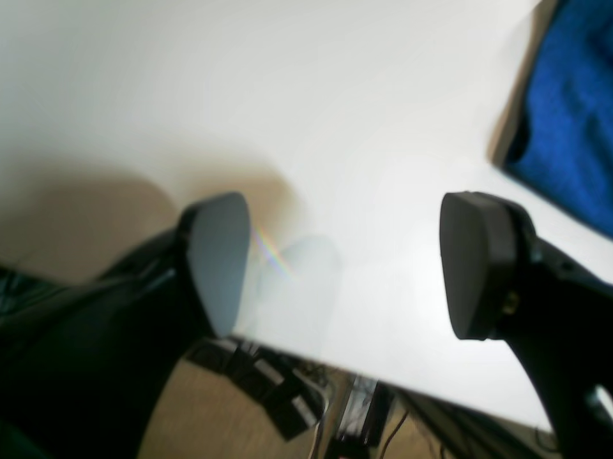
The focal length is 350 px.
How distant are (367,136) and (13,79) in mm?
143

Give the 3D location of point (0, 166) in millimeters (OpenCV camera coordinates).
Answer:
(-114, -24, 144)

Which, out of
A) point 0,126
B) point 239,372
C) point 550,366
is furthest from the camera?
point 239,372

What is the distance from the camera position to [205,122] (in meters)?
0.157

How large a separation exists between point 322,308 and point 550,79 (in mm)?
180

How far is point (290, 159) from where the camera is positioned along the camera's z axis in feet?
0.535

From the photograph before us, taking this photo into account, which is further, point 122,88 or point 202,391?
point 202,391

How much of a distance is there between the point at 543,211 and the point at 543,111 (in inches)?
2.23

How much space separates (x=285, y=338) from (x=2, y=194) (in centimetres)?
12.2

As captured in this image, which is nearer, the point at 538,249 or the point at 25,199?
the point at 538,249

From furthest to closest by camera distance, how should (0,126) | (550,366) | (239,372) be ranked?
(239,372)
(0,126)
(550,366)

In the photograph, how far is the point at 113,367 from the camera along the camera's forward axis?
0.067 meters

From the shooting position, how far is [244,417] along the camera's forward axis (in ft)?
2.785

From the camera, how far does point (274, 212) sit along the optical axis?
162 mm

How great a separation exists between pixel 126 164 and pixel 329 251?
9.3 cm

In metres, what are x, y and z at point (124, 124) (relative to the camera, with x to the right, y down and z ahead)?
(-0.073, -0.043, 0.151)

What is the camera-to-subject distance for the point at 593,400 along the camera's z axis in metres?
0.058

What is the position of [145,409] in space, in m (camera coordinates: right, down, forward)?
(-0.033, 0.037, 0.075)

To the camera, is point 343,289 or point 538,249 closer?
point 538,249

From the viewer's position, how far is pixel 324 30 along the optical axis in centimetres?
16.8

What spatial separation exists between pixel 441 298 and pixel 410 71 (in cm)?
11.8

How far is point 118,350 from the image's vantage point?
0.067 meters

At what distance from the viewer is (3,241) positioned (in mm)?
144
